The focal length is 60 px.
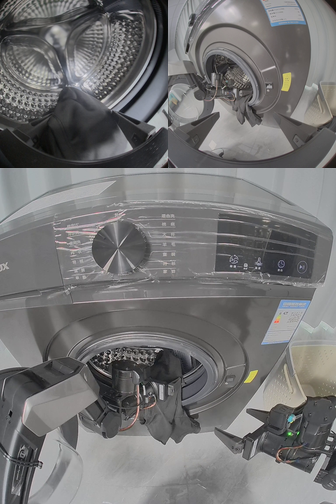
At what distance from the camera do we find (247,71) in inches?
6.24

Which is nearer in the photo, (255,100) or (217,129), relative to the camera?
(255,100)

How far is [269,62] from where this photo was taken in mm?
122

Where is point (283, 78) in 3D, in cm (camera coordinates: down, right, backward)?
(-1.2, 7.6, -13.0)

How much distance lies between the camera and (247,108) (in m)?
0.280

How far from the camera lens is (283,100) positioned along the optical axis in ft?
0.572

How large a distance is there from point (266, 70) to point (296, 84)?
84 millimetres

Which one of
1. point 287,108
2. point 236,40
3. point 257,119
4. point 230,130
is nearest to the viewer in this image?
point 236,40

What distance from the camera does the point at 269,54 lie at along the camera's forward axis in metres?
0.110

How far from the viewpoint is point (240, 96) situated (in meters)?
0.270

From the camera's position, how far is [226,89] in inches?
9.65

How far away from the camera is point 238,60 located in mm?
146

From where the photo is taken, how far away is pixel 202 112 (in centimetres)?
28.6

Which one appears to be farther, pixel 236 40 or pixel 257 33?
pixel 236 40

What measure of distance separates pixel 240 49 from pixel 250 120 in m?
0.346

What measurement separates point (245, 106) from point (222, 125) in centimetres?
51.1

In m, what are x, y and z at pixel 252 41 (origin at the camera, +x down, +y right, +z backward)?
(-0.092, 0.004, -0.103)

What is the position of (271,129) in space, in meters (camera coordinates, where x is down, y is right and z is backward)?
(0.390, 0.177, -0.399)

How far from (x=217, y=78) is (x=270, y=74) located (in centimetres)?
20.7

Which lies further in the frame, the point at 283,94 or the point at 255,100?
the point at 255,100

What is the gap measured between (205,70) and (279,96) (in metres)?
0.365

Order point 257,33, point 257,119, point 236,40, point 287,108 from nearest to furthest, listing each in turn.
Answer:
point 257,33
point 236,40
point 287,108
point 257,119

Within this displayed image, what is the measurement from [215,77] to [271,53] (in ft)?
0.723
